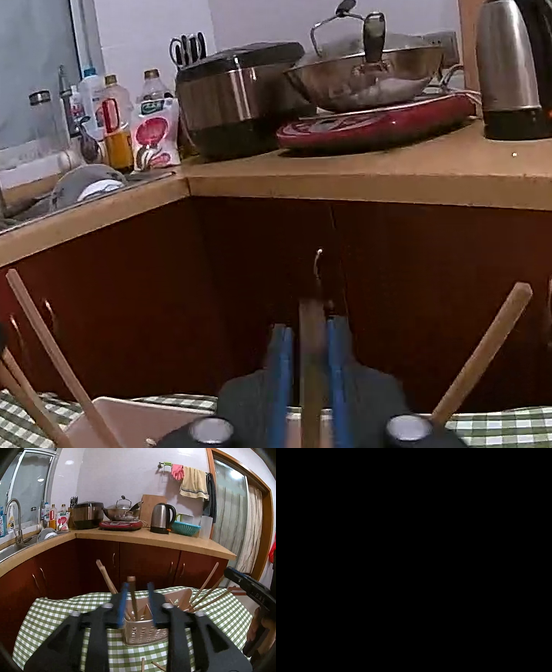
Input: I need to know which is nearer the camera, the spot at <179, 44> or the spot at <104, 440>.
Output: The spot at <104, 440>, it seems.
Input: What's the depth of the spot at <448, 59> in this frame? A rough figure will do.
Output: It's 40 in away.
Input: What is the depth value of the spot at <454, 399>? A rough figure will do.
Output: Approximately 7 in.
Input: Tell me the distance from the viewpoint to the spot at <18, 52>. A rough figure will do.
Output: Roughly 52 in.
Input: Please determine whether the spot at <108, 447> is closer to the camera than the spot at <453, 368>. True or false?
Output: True
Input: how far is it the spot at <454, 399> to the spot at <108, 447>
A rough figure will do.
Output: ~9 in
